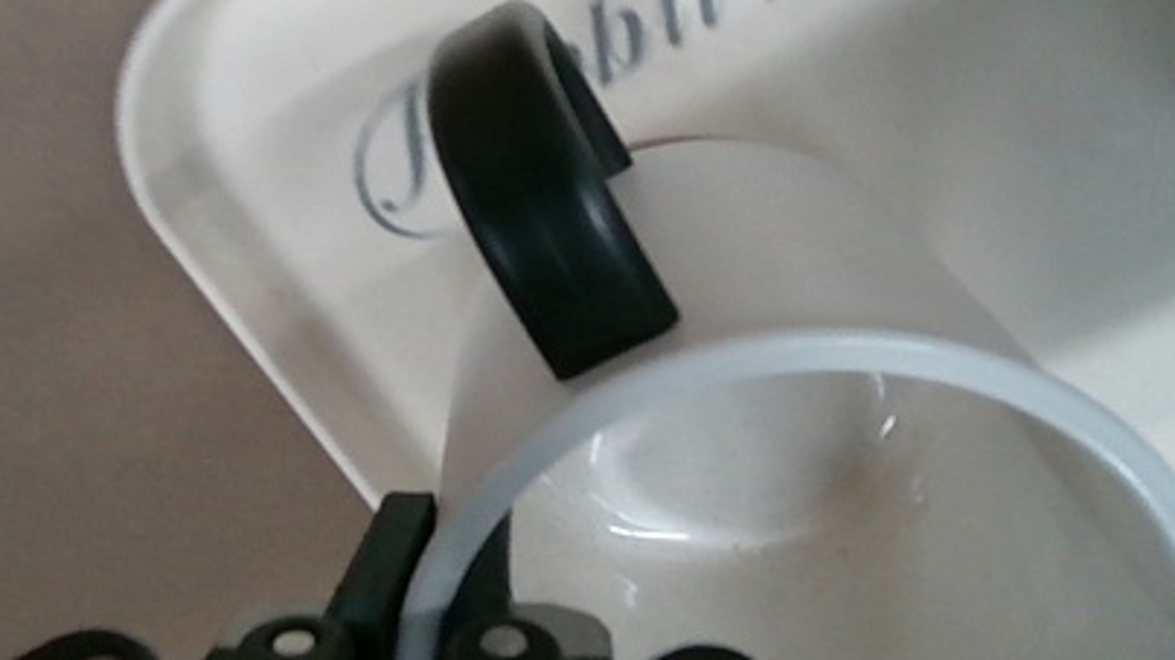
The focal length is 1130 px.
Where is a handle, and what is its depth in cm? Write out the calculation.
Pixel: (527, 143)
Opposite edges: (466, 26), (627, 349)
Apparent size = √((627 - 466)² + (349 - 26)²) = 361 px
Real size ≈ 3.6 cm
Distance from the camera = focal length · real size / apparent size = 1130 · 3.6 / 361 = 11.3 cm
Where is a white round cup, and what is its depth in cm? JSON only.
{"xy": [830, 481], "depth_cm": 19.6}
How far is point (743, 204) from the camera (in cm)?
14.6
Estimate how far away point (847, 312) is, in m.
0.111
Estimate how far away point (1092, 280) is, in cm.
20.5
